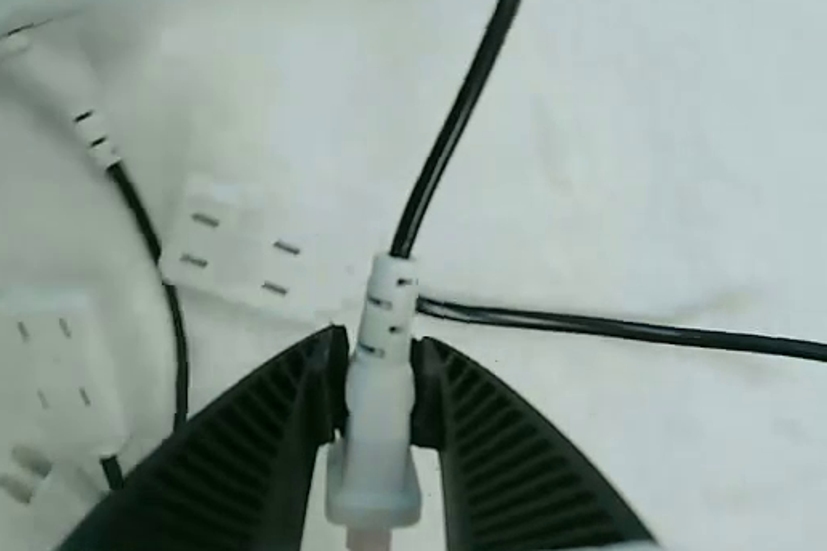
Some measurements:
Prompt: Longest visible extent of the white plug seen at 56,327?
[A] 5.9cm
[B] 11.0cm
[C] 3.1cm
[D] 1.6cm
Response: A

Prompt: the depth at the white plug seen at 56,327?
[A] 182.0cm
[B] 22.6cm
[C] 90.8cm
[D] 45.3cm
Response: B

